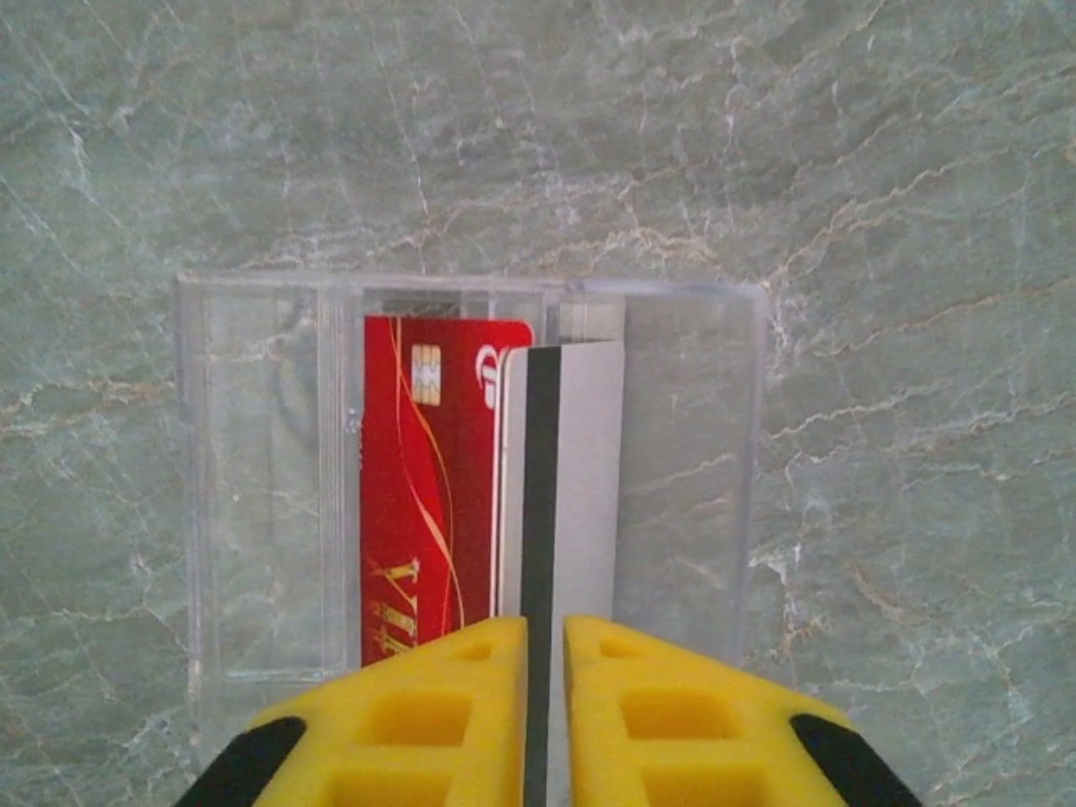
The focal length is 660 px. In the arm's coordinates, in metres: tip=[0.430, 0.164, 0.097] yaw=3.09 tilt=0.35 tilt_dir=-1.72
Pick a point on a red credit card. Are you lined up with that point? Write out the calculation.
Red credit card: pixel (429, 488)
Going straight down, the gripper lands at: (541, 576)
Gap right in the image ≈ -0.021 m
Gap up in the image ≈ 0.015 m
Image right, in the arm's axes = (cos(yaw), sin(yaw)) = (cos(3.09), sin(3.09)) = (-0.999, 0.052)
Image up, in the arm's axes = (-sin(yaw), cos(yaw)) = (-0.052, -0.999)
Move = gap right · image right + gap up · image up = -0.021 · (-0.999, 0.052) + 0.015 · (-0.052, -0.999) = (0.020, -0.016) m
Goal = tip + move = (0.430, 0.164) + (0.020, -0.016) = (0.450, 0.148) m
Distance to move = √(0.020² + (-0.016)²) = 0.026 m
Lined up (within 0.02 m)? 0.026 ≥ 0.02, so no
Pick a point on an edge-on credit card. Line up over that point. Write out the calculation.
Edge-on credit card: pixel (538, 488)
Going straight down, the gripper lands at: (541, 576)
Gap right in the image ≈ 0.000 m
Gap up in the image ≈ 0.016 m
Image right, in the arm's axes = (cos(yaw), sin(yaw)) = (cos(3.09), sin(3.09)) = (-0.999, 0.052)
Image up, in the arm's axes = (-sin(yaw), cos(yaw)) = (-0.052, -0.999)
Move = gap right · image right + gap up · image up = 0.000 · (-0.999, 0.052) + 0.016 · (-0.052, -0.999) = (-0.001, -0.016) m
Goal = tip + move = (0.430, 0.164) + (-0.001, -0.016) = (0.429, 0.148) m
Distance to move = √((-0.001)² + (-0.016)²) = 0.016 m
Already lined up (within 0.02 m)? 0.016 < 0.02, so yes
